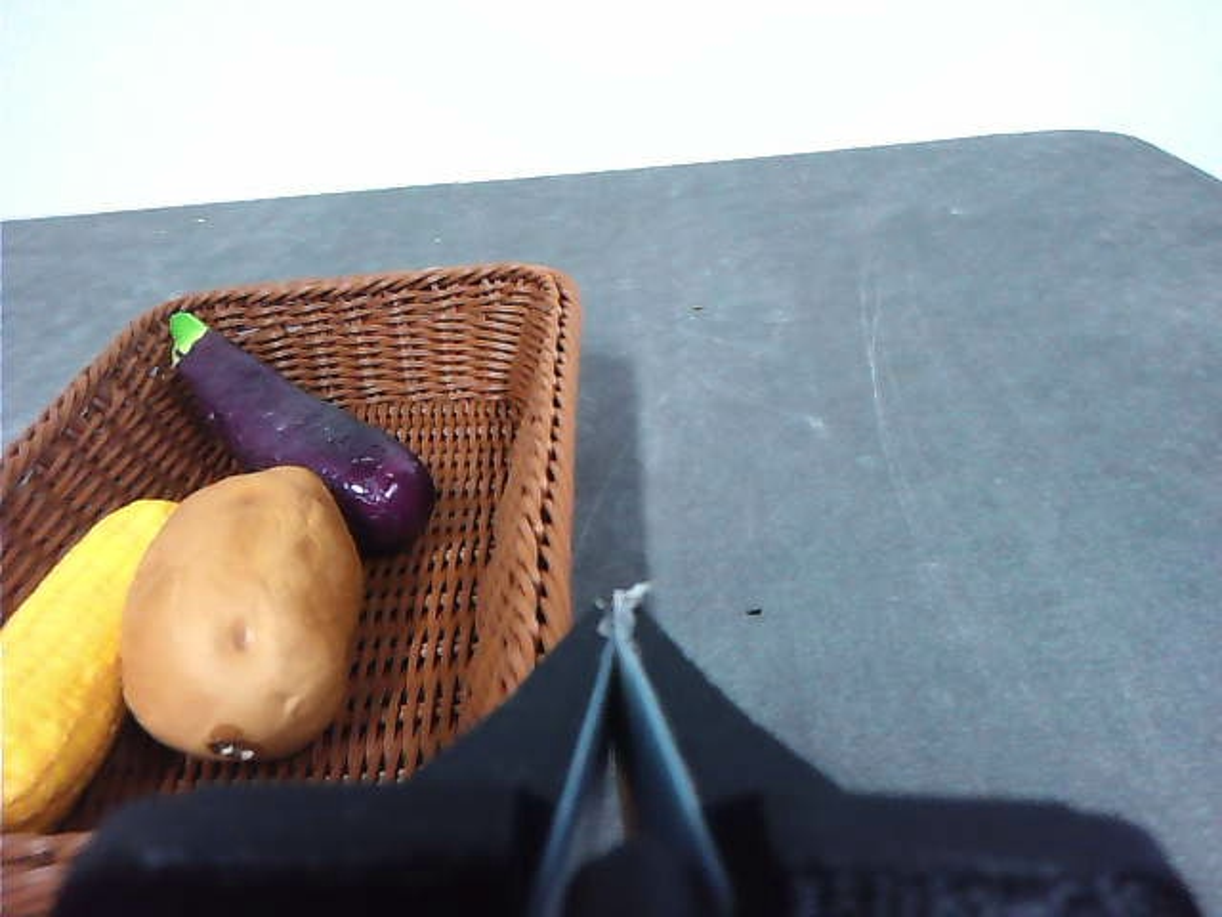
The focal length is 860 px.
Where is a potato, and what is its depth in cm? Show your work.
Pixel: (243, 618)
Edges: (214, 759), (268, 470)
Span in pixels = √((268 - 214)² + (759 - 470)²) = 294 px
True span ≈ 8.2 cm
Distance = focal length × true span / span in pixels = 860 × 8.2 / 294 = 24.0 cm
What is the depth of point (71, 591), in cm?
24.5
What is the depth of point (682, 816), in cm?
8.0
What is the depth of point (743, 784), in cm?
7.9
